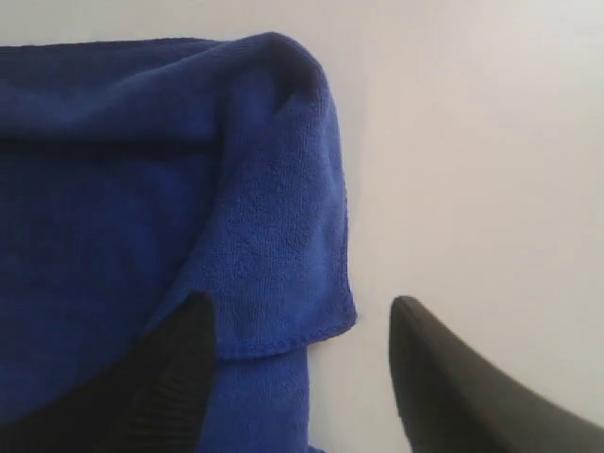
Q1. From this vantage point, how far off is point (494,163)? Use cm.
A1. Roughly 23.5cm.

Q2. In three-dimensional space, how far apart are point (352,49) and point (488,225)? Use cm.
A2. Roughly 11.3cm.

Q3. how far away is point (390,389) from the camera in this shot
Use cm.
A3. Roughly 22.8cm.

Q4. how far is point (494,163) from point (587,347) in real life
Use cm.
A4. Roughly 9.9cm.

Q5. How far into the scene is point (587,347), counting from the camera? Use cm.
A5. Roughly 22.7cm.

Q6. Give the depth of point (105,234) relative to the camera. Use cm.
A6. Roughly 21.0cm.

